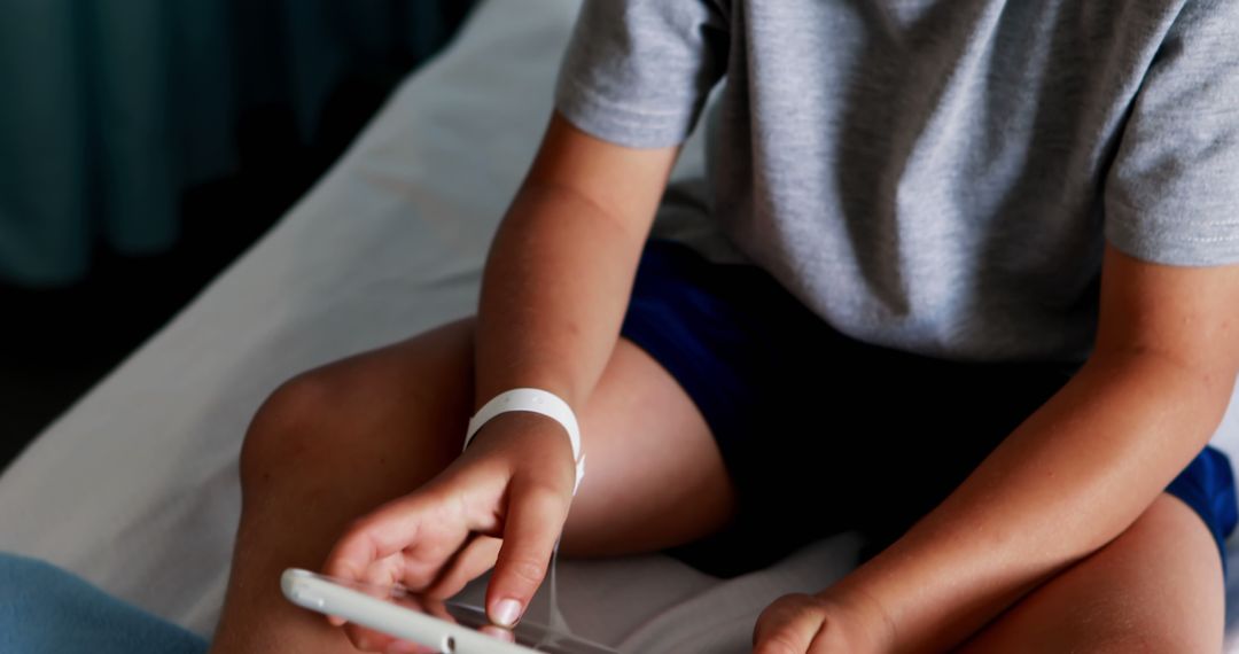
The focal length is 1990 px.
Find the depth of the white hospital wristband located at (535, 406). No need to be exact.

0.99 meters.

